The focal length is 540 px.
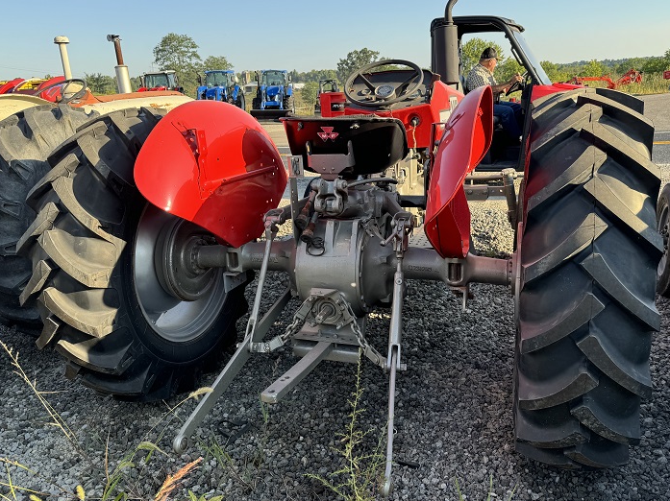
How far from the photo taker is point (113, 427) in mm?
2661

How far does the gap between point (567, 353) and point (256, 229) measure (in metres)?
1.73

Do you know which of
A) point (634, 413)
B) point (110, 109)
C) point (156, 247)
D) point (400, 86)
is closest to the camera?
point (634, 413)

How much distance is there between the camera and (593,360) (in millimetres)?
1719

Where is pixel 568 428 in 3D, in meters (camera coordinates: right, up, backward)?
(0.79, -0.60, -1.82)

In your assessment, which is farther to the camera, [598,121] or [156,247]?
[156,247]

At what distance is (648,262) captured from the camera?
5.94ft

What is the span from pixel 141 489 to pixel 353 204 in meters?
1.57

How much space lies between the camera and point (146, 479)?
229cm

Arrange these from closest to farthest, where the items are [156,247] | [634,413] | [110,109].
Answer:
[634,413] < [156,247] < [110,109]

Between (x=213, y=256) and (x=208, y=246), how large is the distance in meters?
0.09

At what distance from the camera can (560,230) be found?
6.05ft

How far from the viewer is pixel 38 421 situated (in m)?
2.76

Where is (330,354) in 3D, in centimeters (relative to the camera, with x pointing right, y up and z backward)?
(-2, -48, -252)

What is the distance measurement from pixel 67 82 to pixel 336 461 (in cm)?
476

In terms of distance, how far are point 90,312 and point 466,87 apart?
15.9 feet

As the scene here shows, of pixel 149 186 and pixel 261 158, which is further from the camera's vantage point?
pixel 261 158

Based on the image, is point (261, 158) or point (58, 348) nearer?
point (58, 348)

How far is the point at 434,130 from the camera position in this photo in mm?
3852

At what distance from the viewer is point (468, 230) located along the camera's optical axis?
242 cm

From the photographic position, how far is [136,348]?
2.44m

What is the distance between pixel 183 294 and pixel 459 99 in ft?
9.15

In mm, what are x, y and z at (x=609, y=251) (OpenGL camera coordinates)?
(912, -5, -1776)
